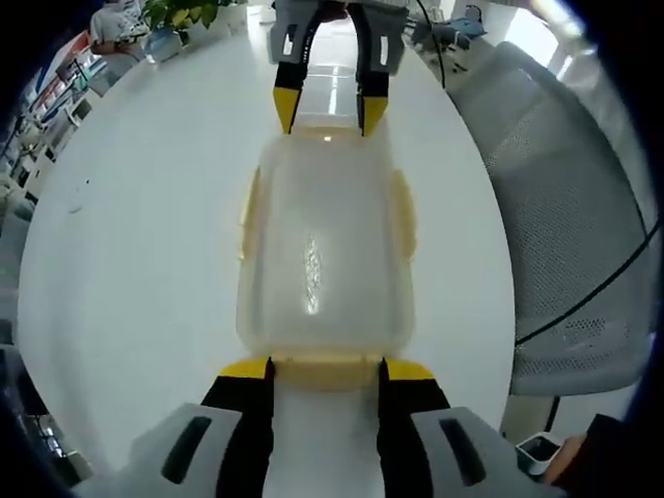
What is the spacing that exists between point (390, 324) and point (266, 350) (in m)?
0.09

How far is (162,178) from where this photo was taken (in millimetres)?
174

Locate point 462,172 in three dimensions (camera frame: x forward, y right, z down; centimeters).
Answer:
(19.2, 14.1, -9.0)

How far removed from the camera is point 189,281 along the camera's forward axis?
14.7cm

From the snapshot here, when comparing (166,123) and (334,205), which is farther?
(166,123)

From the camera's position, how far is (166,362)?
0.414ft

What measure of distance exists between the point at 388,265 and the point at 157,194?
232 millimetres

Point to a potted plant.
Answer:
(182, 14)

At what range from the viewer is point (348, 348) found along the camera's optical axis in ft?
0.43

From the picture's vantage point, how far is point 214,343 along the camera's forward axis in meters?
0.14

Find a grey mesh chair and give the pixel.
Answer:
[570,208]

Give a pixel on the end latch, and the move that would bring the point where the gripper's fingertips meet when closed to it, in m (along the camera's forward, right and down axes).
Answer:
(311, 365), offset (-0.019, -0.007, 0.007)

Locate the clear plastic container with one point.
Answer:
[326, 240]

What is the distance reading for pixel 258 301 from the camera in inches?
5.73

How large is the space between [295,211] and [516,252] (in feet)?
0.79

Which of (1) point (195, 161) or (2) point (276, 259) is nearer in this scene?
(2) point (276, 259)

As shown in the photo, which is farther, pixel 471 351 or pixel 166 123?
pixel 166 123

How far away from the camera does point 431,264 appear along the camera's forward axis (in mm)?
160

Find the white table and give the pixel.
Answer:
(136, 240)

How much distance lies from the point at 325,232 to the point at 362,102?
11.1 centimetres

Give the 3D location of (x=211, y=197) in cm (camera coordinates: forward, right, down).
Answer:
(16.8, -10.4, -5.2)

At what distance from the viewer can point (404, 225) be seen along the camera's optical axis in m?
0.17
